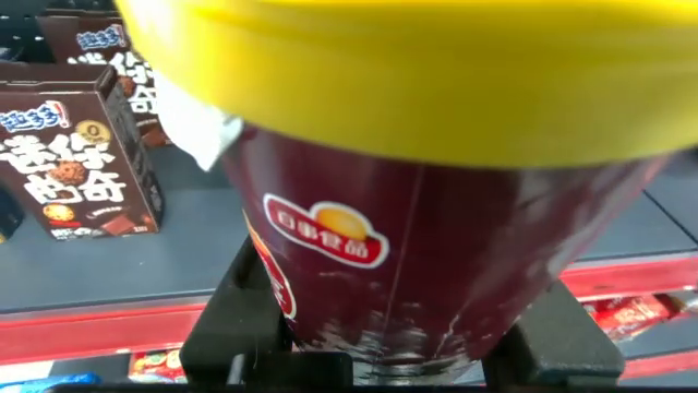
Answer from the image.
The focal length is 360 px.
What's nearer the camera in this picture, the surface at [127, 341] or the surface at [53, 143]? Answer in a sentence.
Of the surface at [53, 143] and the surface at [127, 341], the one nearer the lens is the surface at [53, 143].
What's the 3D distance the surface at [53, 143] to the surface at [163, 377] (centimetres)? Answer in a sentence.
Between the surface at [53, 143] and the surface at [163, 377], the distance is 44.9 cm.
What's the z-distance of the surface at [166, 156] from the camera (centimetres)? Answer in a sentence.
In this image, the depth of the surface at [166, 156] is roughly 41.9 cm.
Is the surface at [333, 297] or is the surface at [113, 96] the farther one from the camera? Answer in a sentence.
Of the surface at [333, 297] and the surface at [113, 96], the one with the larger depth is the surface at [113, 96].
Which one's nearer, the surface at [27, 325] or the surface at [163, 377]? Answer in a sentence.
Between the surface at [163, 377] and the surface at [27, 325], the nearer to the camera turns out to be the surface at [27, 325].
